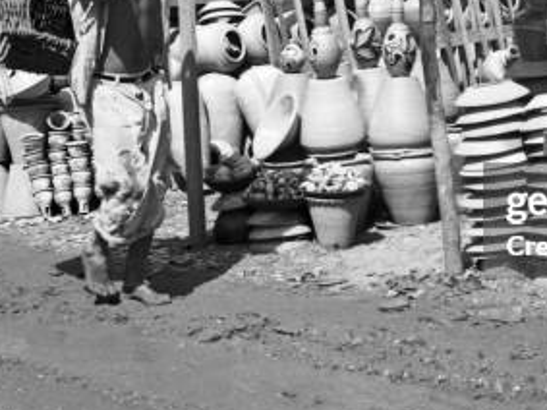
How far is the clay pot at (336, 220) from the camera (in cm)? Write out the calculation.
Opposite edges: (305, 200), (368, 200)
Real size ≈ 30.0 cm
Size in the image = 368 - 305 = 63 px
Focal length ≈ 1280 px
Depth = focal length × real size / size in the image = 1280 × 30.0 / 63 = 609.5 cm
